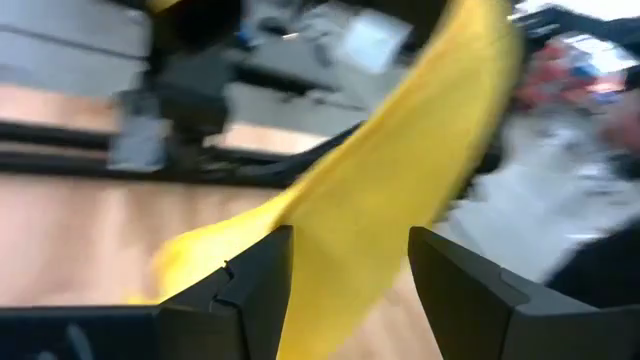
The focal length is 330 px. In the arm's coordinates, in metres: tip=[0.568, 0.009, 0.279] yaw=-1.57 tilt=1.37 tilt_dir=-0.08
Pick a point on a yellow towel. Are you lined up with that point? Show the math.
Yellow towel: pixel (389, 190)
Where the gripper would land if lowered vertically: (322, 292)
Offset right in the image ≈ 0.009 m
Offset up in the image ≈ 0.015 m
Image right, in the arm's axes = (cos(yaw), sin(yaw)) = (cos(-1.57), sin(-1.57)) = (0.001, -1.000)
Image up, in the arm's axes = (-sin(yaw), cos(yaw)) = (1.000, 0.001)
Move = offset right × image right + offset up × image up = 0.009 × (0.001, -1.000) + 0.015 × (1.000, 0.001) = (0.015, -0.009) m
Target = tip + move = (0.568, 0.009) + (0.015, -0.009) = (0.583, 0.000) m
Distance to move = √(0.015² + (-0.009)²) = 0.017 m
Lined up (within 0.02 m)? 0.017 < 0.02, so yes
